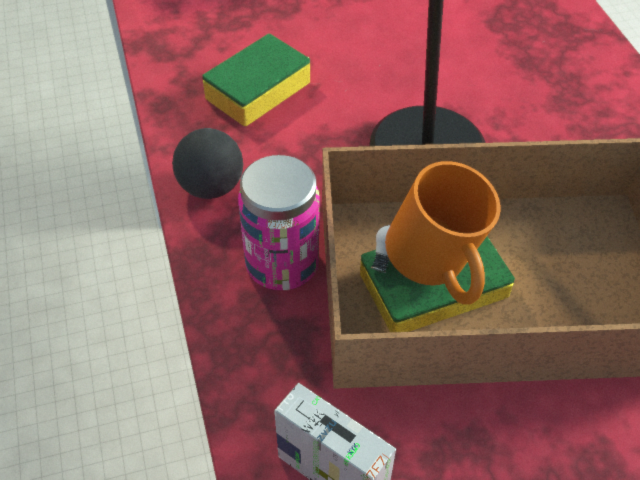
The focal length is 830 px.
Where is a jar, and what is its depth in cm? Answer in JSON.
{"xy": [279, 221], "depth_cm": 65.8}
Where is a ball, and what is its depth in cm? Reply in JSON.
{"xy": [207, 163], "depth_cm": 74.9}
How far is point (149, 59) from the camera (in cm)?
92.8
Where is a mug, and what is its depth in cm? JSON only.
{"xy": [436, 245], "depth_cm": 62.7}
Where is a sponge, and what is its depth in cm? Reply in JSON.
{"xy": [256, 79], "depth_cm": 85.7}
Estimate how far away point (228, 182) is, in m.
0.77
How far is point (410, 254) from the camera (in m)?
0.65
